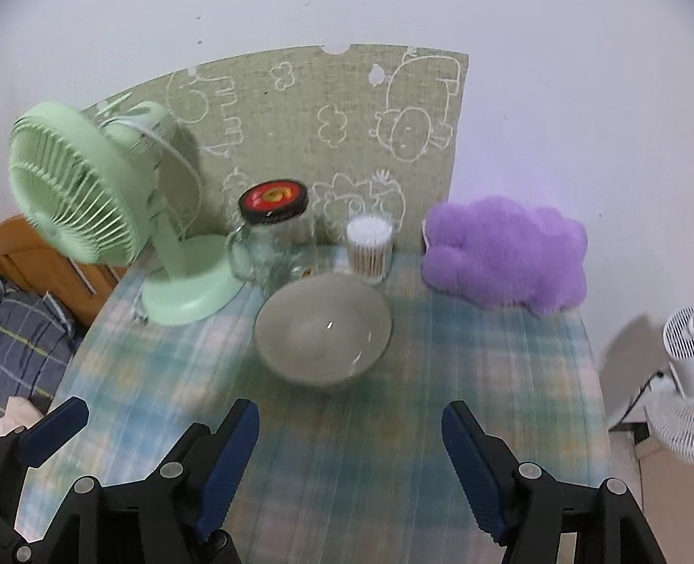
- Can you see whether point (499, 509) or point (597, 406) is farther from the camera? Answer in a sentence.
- Of point (499, 509) and point (597, 406), the one with the larger depth is point (597, 406).
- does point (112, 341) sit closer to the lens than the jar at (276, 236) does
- No
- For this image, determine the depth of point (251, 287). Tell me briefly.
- The distance between the lens and point (251, 287) is 0.417 metres.
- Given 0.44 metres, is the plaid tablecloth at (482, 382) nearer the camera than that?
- Yes
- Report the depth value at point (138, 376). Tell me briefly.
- The picture puts point (138, 376) at a depth of 0.322 metres.
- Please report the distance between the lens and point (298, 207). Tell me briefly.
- In camera coordinates, point (298, 207) has a depth of 0.299 metres.
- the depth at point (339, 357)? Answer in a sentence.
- The estimated depth of point (339, 357) from the camera is 0.281 metres.
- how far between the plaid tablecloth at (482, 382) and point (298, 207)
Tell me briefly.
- The plaid tablecloth at (482, 382) and point (298, 207) are 0.256 metres apart.
